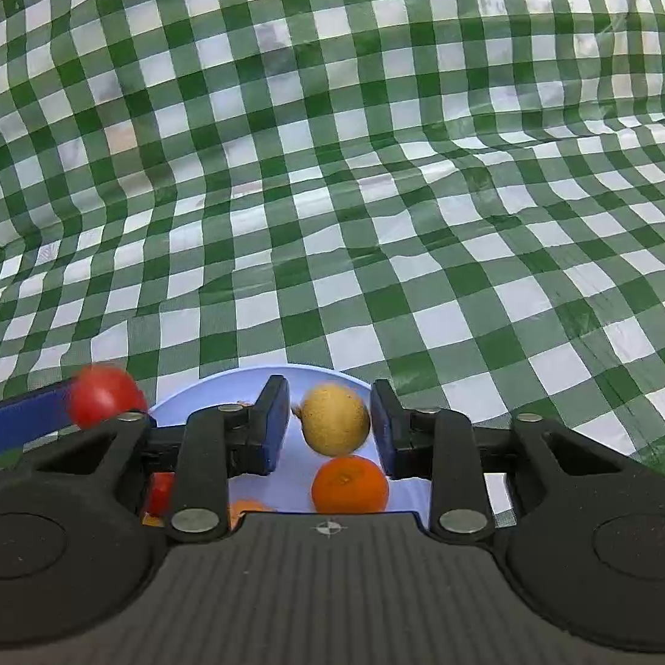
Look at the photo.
Measured across, the yellow fruit seen at (334, 419) comes to 0.8 inches.
The nearer to the camera, of the plate and the red fruit seen at (106, 398), is the red fruit.
Between the orange and the yellow fruit seen at (334, 419), the one that comes first in depth is the yellow fruit.
